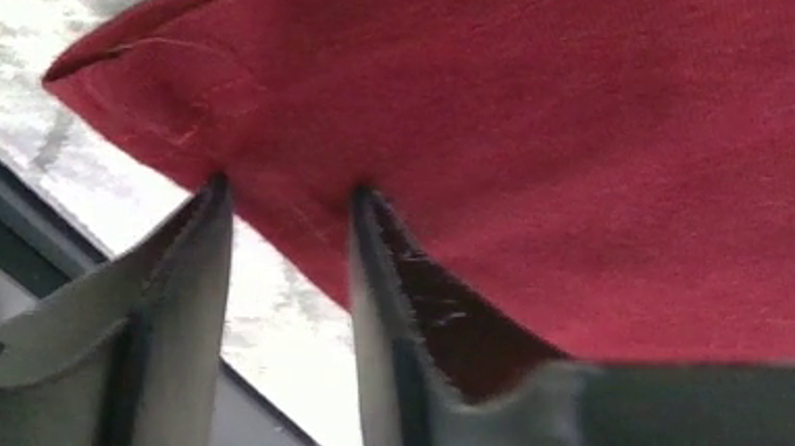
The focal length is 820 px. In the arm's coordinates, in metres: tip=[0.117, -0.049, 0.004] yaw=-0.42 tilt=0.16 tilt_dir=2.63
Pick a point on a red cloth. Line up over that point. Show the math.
Red cloth: at (650, 44)
Going straight down, the gripper lands at: (289, 204)
Offset right in the image: about 0.049 m
Offset up in the image: about 0.052 m
Image right, in the arm's axes = (cos(yaw), sin(yaw)) = (cos(-0.42), sin(-0.42)) = (0.913, -0.408)
Image up, in the arm's axes = (-sin(yaw), cos(yaw)) = (0.408, 0.913)
Move = offset right * image right + offset up * image up = 0.049 * (0.913, -0.408) + 0.052 * (0.408, 0.913) = (0.066, 0.027) m
Target = tip + move = (0.117, -0.049) + (0.066, 0.027) = (0.183, -0.022) m
Length of the move = sqrt(0.066^2 + 0.027^2) = 0.071 m
Lined up before the move (within 0.02 m)? 0.071 >= 0.02, so no
